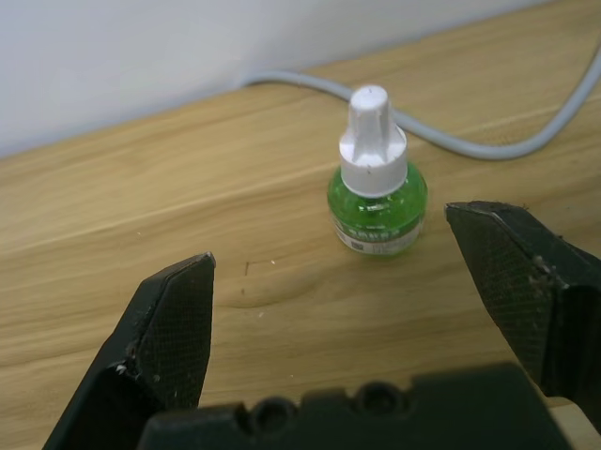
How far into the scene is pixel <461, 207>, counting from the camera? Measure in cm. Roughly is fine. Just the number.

10

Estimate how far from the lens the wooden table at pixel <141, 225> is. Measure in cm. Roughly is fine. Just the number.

21

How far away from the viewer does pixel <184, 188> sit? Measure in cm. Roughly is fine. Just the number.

22

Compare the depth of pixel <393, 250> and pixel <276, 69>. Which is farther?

pixel <276, 69>

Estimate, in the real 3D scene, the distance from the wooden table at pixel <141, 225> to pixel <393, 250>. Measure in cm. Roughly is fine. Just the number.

14

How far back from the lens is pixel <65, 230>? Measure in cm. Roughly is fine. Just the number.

22

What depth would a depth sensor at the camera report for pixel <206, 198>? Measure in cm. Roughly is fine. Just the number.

22

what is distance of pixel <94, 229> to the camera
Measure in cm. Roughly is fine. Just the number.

22

